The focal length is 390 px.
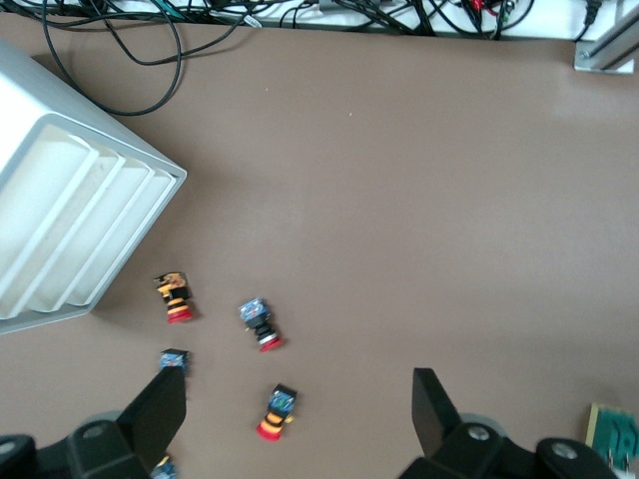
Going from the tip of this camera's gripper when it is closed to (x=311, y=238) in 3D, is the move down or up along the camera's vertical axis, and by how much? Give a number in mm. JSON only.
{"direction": "up", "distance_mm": 71}

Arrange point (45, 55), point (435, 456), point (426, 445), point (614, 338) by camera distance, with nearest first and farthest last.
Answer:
point (435, 456) < point (426, 445) < point (614, 338) < point (45, 55)

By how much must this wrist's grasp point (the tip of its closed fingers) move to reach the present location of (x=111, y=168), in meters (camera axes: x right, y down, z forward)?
(-0.243, -0.153, 0.296)

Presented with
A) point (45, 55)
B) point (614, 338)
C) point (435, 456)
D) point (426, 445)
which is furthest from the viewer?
point (45, 55)

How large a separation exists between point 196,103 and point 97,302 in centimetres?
36.3

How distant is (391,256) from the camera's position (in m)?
0.589

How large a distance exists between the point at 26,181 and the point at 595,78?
0.737m

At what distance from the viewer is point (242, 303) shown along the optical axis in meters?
0.609

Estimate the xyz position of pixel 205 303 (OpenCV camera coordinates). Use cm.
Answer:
(-18.7, 9.5, 61.4)

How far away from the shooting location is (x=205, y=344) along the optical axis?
0.613m

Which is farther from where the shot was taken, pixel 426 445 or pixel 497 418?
pixel 497 418

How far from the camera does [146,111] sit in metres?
0.623

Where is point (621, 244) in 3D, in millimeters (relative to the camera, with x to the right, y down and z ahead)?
(438, 2, 561)

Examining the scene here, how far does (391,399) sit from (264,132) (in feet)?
1.503

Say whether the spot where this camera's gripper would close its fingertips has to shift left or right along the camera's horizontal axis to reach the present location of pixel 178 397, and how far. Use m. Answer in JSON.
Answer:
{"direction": "left", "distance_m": 0.044}

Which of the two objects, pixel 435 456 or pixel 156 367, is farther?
pixel 156 367

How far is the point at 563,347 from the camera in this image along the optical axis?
566mm

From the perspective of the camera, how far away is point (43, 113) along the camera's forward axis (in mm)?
333

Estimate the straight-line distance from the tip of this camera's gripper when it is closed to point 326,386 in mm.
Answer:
459

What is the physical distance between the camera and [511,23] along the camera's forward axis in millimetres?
576

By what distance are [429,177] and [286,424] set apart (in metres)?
0.441

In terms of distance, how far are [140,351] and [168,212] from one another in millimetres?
231

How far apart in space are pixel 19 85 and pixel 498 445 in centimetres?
44.6

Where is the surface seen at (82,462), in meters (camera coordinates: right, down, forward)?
(-0.059, 0.053, 0.093)

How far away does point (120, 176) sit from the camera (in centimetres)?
49.1

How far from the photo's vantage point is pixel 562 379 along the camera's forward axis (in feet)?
1.854

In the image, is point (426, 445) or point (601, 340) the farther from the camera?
point (601, 340)
